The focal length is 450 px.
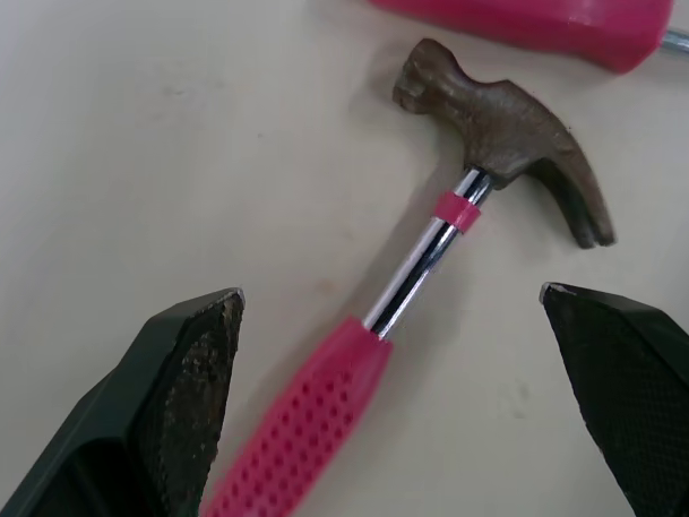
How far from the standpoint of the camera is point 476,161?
0.392ft

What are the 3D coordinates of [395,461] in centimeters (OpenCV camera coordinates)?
(1.3, 5.3, 11.6)

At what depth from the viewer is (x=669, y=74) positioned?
12.1 centimetres

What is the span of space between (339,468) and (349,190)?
7.5 cm

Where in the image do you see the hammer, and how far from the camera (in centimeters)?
(425,250), 12.0 centimeters

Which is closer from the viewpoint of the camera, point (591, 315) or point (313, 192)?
point (591, 315)

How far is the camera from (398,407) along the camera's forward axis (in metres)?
0.12

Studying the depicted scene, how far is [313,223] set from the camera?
0.12m

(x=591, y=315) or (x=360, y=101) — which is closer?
(x=591, y=315)

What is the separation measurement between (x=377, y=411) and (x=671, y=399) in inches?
2.79

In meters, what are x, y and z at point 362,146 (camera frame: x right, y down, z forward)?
(0.005, -0.031, 0.124)

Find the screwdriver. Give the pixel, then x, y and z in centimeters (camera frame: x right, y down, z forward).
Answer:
[523, 13], at (4.9, -6.8, 12.0)

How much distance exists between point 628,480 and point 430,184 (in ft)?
0.26

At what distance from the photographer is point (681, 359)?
6.4 cm

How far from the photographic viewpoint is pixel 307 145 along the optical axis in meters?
0.13

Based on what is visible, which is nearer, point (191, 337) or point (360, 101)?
point (191, 337)

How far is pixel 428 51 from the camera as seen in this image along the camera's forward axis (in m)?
0.12

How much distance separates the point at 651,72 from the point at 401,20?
7.3 cm

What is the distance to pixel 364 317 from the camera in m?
0.12
